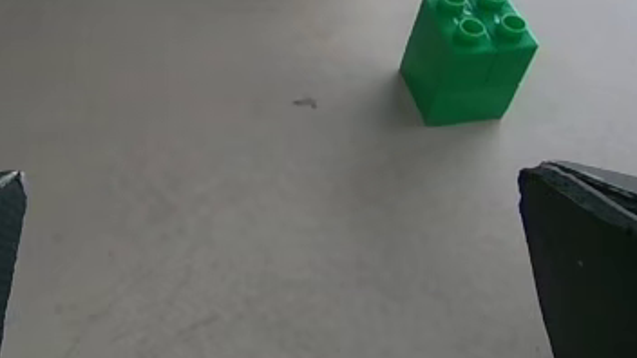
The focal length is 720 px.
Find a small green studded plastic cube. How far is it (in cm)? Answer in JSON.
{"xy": [471, 47], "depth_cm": 23.0}
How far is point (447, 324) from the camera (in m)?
0.203
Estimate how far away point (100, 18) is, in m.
0.285
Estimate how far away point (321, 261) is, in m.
0.216
